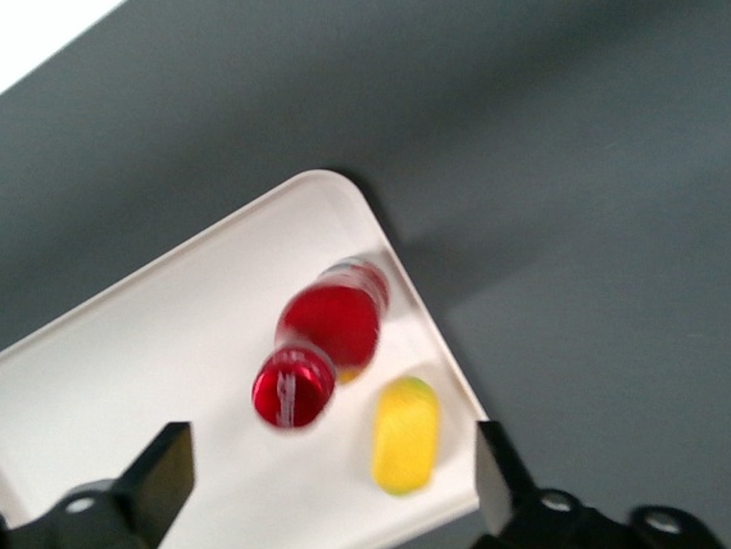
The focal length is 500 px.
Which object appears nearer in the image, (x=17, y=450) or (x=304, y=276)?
(x=304, y=276)

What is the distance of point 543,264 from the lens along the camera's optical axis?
13.46 inches

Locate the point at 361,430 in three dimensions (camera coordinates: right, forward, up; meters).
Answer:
(-0.003, 0.363, -0.114)

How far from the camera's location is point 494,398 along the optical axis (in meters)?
0.36

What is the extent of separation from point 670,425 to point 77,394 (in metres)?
0.44

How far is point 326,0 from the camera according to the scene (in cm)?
32.6

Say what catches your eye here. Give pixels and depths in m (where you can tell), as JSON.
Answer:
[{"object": "bottle", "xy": [322, 340]}, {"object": "tray", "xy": [99, 391], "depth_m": 0.374}]

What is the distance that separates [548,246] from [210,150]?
0.24 meters

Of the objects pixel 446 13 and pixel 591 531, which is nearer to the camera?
pixel 591 531

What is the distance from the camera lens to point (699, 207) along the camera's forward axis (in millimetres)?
330

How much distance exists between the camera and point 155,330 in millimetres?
364

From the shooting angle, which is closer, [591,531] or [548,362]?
[591,531]

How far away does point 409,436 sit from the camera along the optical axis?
1.047ft

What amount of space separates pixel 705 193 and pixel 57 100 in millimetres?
455

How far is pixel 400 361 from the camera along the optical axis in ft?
1.16

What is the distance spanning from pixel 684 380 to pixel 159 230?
0.39m

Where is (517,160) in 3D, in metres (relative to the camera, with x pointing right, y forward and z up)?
(0.103, 0.333, 0.077)

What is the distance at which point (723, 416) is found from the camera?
348 millimetres
